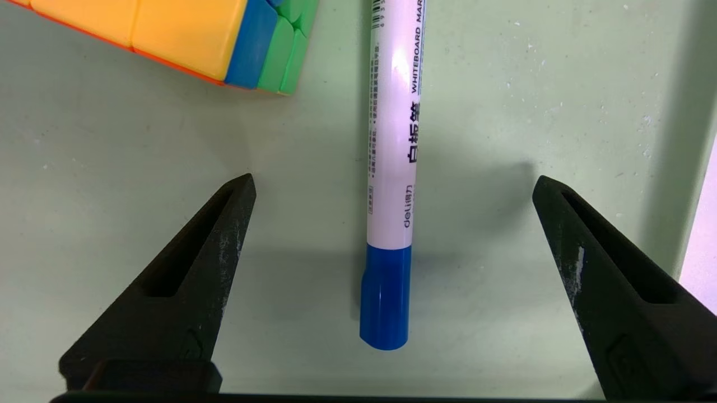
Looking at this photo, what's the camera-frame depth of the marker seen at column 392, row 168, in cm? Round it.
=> 11 centimeters from the camera.
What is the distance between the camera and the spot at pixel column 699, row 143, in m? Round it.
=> I'd estimate 0.12 meters.
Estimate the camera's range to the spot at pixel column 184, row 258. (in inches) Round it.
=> I'd estimate 3 inches.
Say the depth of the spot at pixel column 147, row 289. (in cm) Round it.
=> It's about 7 centimeters away.
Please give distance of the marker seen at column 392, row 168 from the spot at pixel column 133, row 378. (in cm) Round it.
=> 8 centimeters or so.
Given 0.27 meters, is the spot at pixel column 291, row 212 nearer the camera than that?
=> yes
